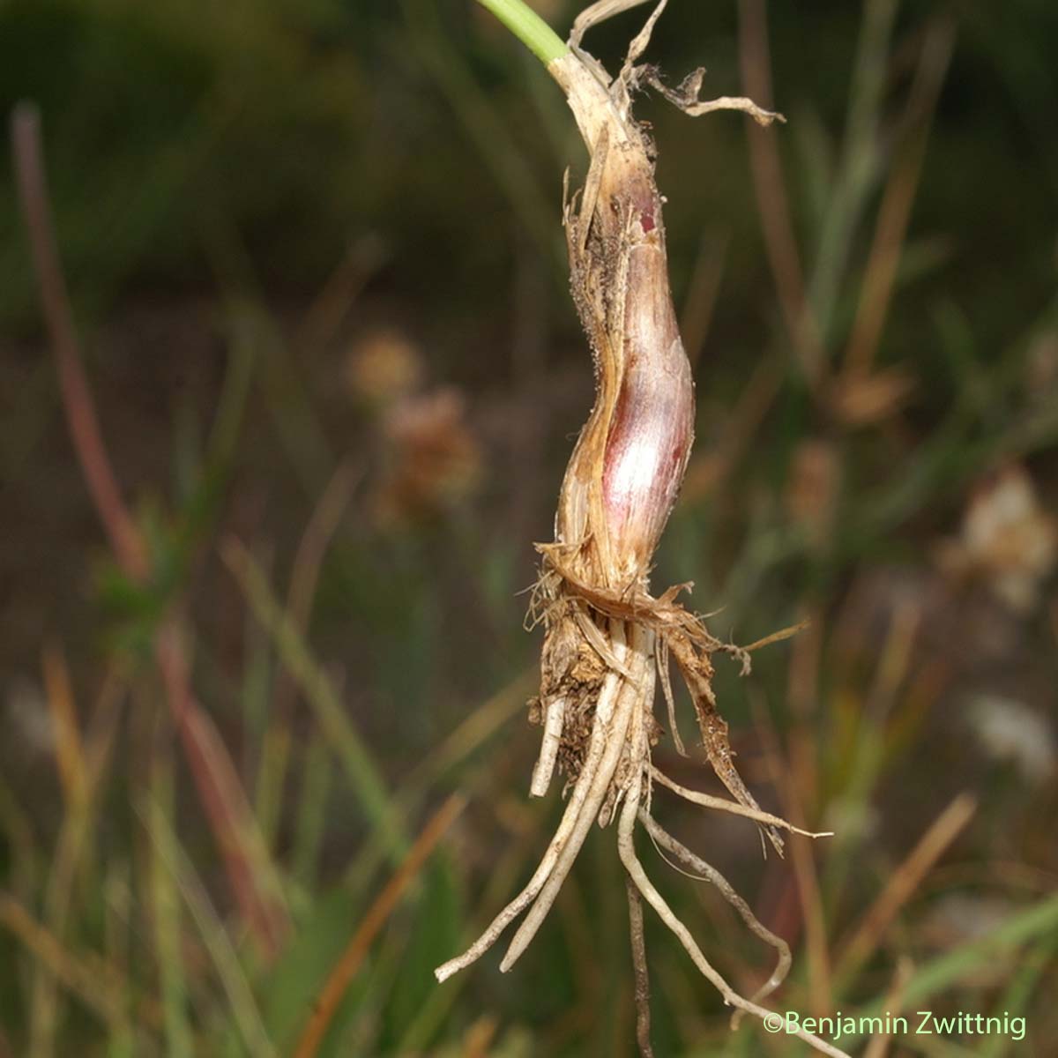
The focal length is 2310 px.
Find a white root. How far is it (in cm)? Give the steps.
Location: (564, 824)
Endpoints: (443, 979), (621, 624)
Span in pixels = sqrt((621 - 443)^2 + (979 - 624)^2) = 397 px
Physical span ≈ 2.8 cm
Depth = focal length * physical span / span in pixels = 2310 * 2.8 / 397 = 16.3 cm
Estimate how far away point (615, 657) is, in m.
0.167
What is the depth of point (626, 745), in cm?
16.7
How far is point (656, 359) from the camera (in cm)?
15.7
